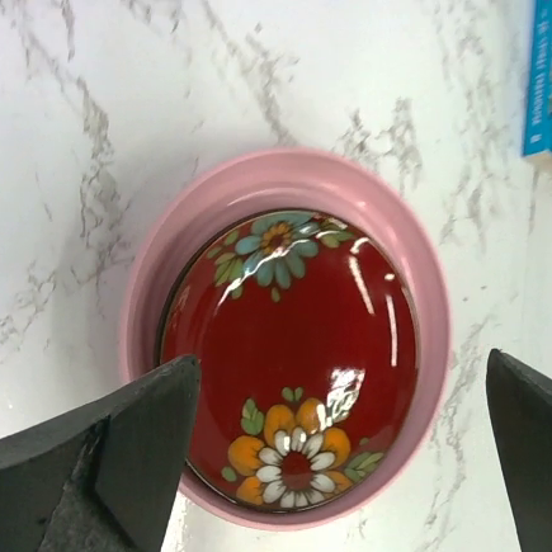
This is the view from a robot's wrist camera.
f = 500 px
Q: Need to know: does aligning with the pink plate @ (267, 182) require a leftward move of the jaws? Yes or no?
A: Yes.
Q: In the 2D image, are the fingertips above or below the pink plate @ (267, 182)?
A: The fingertips appear below the pink plate @ (267, 182) in the 2D image.
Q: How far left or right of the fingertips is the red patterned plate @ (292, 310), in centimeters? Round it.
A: Maybe 3 cm to the left.
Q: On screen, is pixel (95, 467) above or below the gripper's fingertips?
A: Pixel (95, 467) appears below the gripper's fingertips in the camera image.
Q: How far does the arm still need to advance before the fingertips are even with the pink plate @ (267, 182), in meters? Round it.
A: Around 0.13 m to go.
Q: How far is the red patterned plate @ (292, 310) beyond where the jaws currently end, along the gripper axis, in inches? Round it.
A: Around 4 in to go.
